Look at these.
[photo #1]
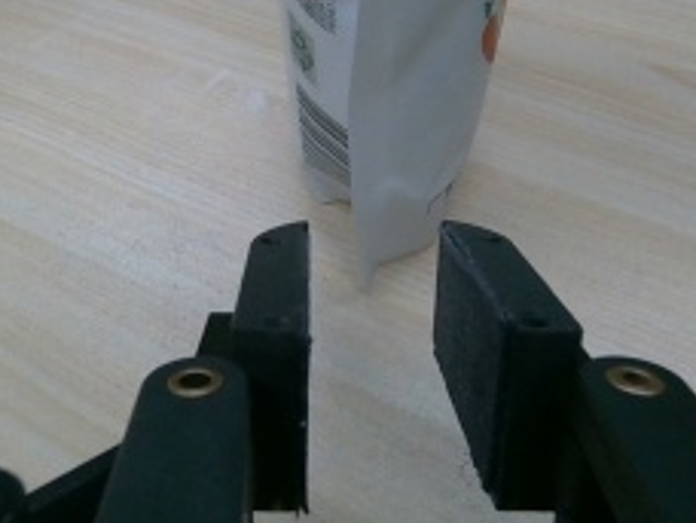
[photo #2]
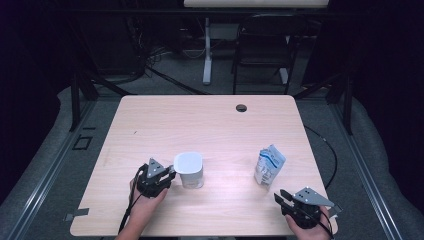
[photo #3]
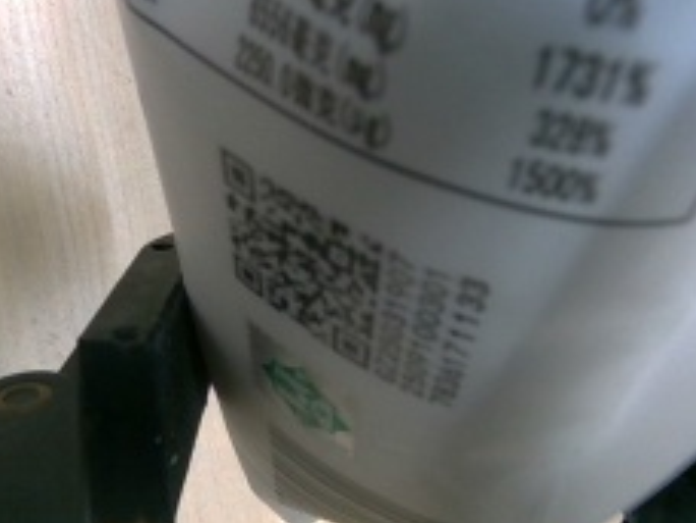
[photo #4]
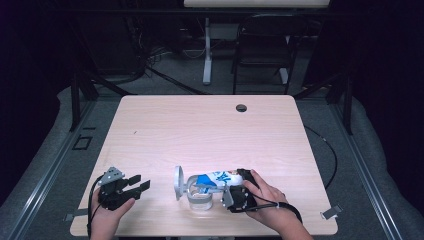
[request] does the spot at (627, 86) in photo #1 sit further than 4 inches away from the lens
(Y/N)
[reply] Y.
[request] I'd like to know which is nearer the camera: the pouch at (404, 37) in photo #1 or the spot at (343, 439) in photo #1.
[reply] The pouch at (404, 37) in photo #1 sits closer.
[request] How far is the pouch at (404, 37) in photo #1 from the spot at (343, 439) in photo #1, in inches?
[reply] Straight line: 3.3 inches.
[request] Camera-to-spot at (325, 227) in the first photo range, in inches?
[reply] Looks like 7.2 inches.
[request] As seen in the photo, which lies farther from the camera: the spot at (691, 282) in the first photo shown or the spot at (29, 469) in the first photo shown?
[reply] The spot at (691, 282) in the first photo shown is the more distant one.
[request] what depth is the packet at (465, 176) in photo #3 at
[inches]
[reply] Estimated at 1.8 inches.
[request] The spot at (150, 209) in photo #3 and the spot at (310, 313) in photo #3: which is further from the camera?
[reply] Looks like the spot at (150, 209) in photo #3.
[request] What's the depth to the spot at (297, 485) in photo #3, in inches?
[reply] Somewhere near 3.5 inches.
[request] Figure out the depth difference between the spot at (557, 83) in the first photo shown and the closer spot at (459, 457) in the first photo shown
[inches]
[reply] Something like 2.7 inches.
